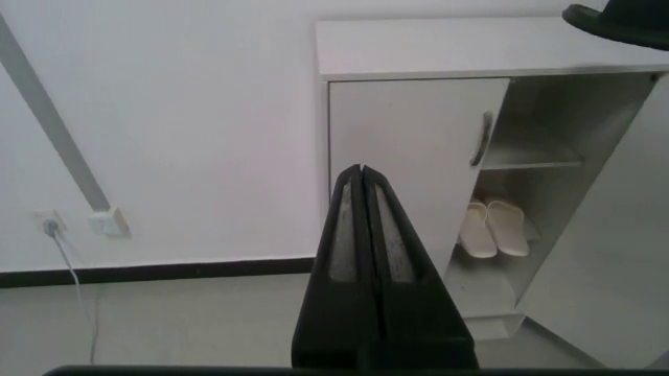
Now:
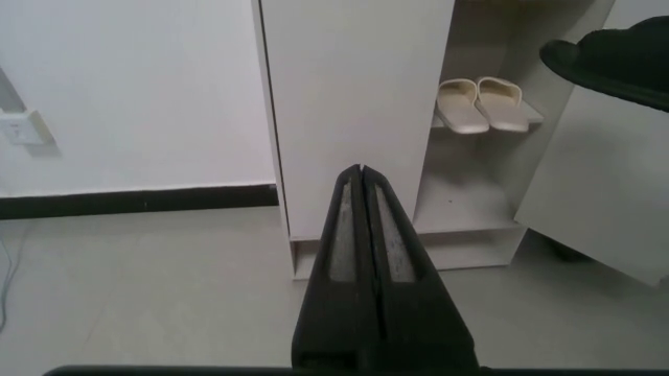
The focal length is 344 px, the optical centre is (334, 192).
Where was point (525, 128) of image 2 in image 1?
[526, 254]
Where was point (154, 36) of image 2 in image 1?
[223, 158]
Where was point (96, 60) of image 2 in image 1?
[173, 174]
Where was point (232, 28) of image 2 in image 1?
[287, 153]
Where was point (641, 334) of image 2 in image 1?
out of view
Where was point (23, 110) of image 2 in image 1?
[108, 208]
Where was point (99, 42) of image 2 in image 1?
[178, 162]
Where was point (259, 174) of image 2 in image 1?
[298, 250]
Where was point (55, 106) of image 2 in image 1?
[135, 205]
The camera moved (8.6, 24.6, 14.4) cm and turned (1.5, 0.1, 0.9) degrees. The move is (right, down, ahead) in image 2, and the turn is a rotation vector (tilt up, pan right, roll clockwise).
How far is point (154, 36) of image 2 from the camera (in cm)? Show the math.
Match in image 1: (223, 158)
Lens distortion: small
Without the rotation = (223, 158) rotated by (-1.5, -0.1, -0.9) degrees = (222, 169)
Parallax in y = 169 - 36 = 133 px
Pixels from centre = 169 - 192 = -23 px
Depth = (focal length * move down - pixels from centre * move ahead) / parallax = (344 * 24.6 - (-23) * 14.4) / 133 = (8462.4 - (-331.2)) / 133 = 8793.6 / 133 = 66.1 cm
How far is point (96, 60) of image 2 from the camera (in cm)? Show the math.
Match in image 1: (173, 174)
Lens distortion: small
Without the rotation = (173, 174) rotated by (-1.5, -0.1, -0.9) degrees = (172, 186)
Parallax in y = 186 - 60 = 126 px
Pixels from centre = 186 - 192 = -6 px
Depth = (focal length * move down - pixels from centre * move ahead) / parallax = (344 * 24.6 - (-6) * 14.4) / 126 = (8462.4 - (-86.4)) / 126 = 8548.8 / 126 = 67.8 cm
